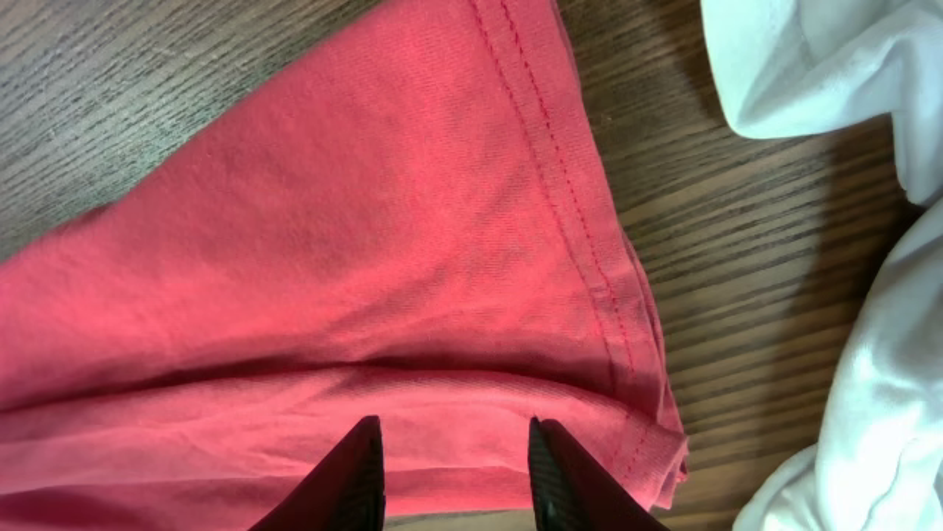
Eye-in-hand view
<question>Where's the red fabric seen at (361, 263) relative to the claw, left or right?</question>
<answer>The red fabric seen at (361, 263) lies to the gripper's left.</answer>
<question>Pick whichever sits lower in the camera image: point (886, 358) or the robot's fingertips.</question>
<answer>The robot's fingertips are lower in the camera image.</answer>
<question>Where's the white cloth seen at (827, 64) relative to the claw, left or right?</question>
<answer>The white cloth seen at (827, 64) lies to the gripper's right.</answer>
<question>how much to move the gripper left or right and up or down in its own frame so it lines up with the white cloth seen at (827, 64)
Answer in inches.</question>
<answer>The sideways and vertical offset from the gripper's axis to the white cloth seen at (827, 64) is 3.1 in to the right and 2.7 in up.</answer>
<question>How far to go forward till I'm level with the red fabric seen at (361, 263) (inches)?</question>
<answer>The forward distance from the fingertips along the approach axis to the red fabric seen at (361, 263) is 2.5 in.</answer>
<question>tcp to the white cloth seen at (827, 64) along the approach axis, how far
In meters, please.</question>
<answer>The axial distance from the jaws to the white cloth seen at (827, 64) is 0.042 m.</answer>
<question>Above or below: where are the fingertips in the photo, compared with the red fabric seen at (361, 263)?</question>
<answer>In the photo, the fingertips are below the red fabric seen at (361, 263).</answer>
